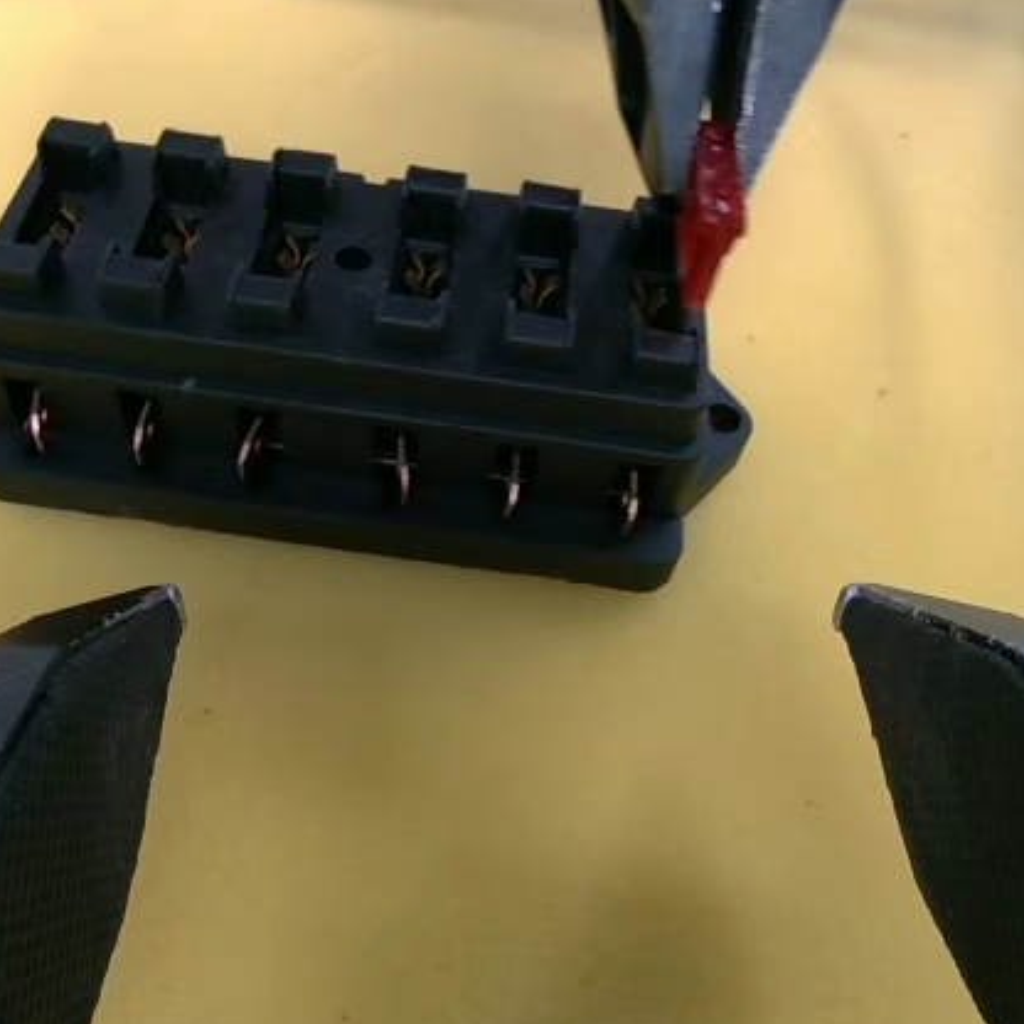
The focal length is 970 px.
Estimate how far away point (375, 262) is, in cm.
12.6
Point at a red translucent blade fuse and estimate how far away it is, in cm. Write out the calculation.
Location: (712, 198)
Edges: (711, 121), (711, 286)
Apparent size = 286 - 121 = 165 px
True size ≈ 1.8 cm
Distance = focal length · true size / apparent size = 970 · 1.8 / 165 = 10.6 cm
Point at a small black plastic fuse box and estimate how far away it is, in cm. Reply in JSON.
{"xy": [417, 365], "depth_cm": 11.8}
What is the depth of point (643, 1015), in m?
0.103
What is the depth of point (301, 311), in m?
0.121
